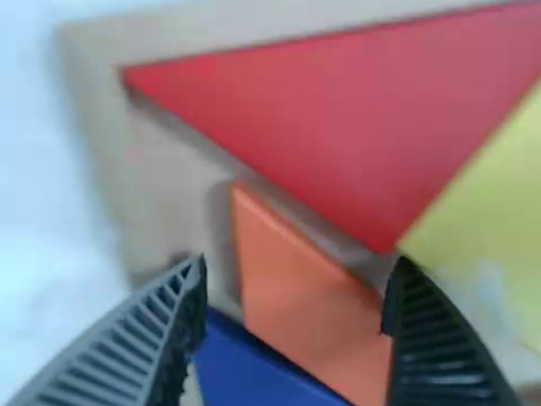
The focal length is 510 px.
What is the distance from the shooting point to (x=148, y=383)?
87mm

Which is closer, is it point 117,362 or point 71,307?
point 117,362

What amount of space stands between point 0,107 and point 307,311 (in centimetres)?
8.6

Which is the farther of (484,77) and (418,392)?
(484,77)

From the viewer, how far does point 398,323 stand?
10.6 centimetres

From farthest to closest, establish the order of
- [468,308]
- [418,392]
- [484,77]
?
[468,308] > [484,77] > [418,392]

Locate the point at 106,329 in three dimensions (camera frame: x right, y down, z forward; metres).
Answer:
(-0.031, 0.024, 0.097)

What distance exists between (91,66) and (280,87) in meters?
0.04

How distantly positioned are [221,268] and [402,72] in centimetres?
6.2

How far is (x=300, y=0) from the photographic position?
10.3cm

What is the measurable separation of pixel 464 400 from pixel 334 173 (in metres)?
0.05

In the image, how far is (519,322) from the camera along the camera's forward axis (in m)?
0.14

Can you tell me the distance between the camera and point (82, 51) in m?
0.10

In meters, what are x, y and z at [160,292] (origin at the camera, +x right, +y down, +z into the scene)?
(-0.024, 0.019, 0.111)

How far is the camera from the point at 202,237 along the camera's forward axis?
12.4 centimetres

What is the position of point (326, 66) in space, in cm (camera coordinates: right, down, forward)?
(1.2, -2.8, 10.7)

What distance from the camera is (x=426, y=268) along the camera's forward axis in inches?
5.00

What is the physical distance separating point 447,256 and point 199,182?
0.201ft

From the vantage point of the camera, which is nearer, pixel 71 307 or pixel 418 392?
pixel 418 392

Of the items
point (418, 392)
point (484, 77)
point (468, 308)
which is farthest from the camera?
point (468, 308)

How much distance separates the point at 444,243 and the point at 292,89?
2.05 inches

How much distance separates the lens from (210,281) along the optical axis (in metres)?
0.13

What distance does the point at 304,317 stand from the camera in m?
0.13
